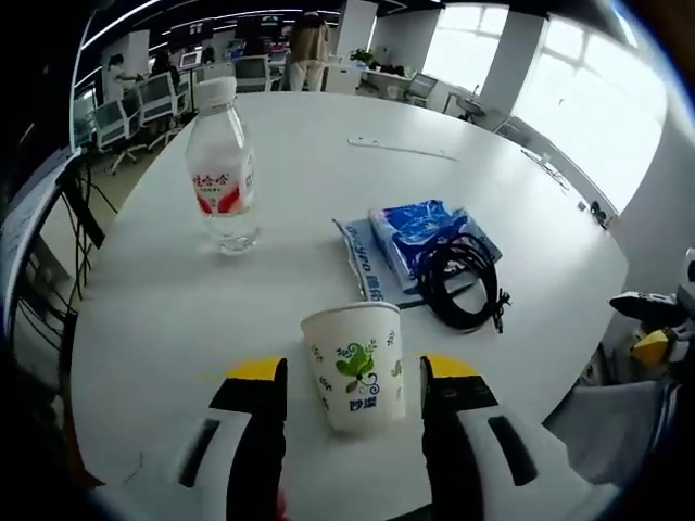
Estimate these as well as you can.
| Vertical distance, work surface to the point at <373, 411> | 51 mm |
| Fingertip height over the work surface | 66 mm |
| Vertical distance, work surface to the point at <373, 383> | 55 mm |
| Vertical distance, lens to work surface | 193 mm |
